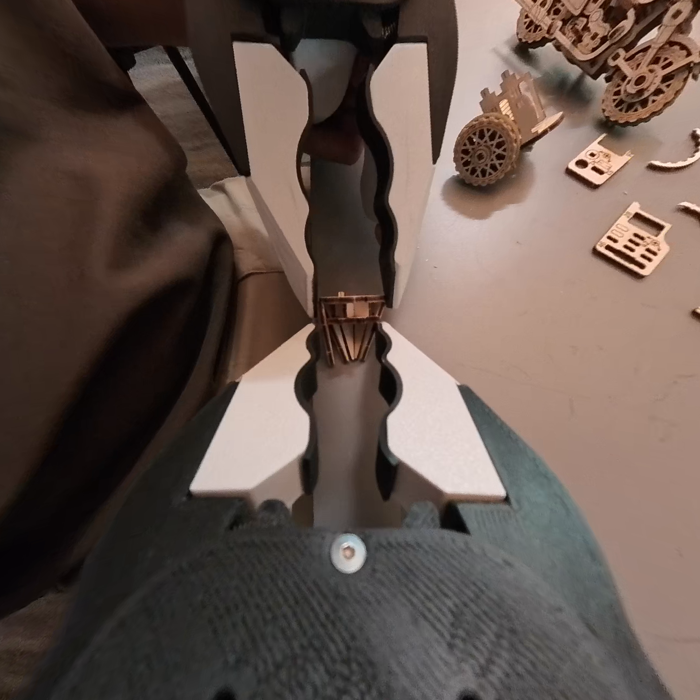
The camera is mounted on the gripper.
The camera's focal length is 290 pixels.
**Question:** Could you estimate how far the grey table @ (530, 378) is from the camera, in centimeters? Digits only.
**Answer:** 14.6

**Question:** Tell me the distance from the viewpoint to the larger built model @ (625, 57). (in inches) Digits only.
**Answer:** 6.5

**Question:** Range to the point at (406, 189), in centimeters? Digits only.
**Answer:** 12.6

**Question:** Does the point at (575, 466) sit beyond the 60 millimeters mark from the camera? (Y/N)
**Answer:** Y

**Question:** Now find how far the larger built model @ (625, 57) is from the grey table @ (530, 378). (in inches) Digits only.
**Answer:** 7.5

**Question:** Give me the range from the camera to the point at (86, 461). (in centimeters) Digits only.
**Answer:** 16.5

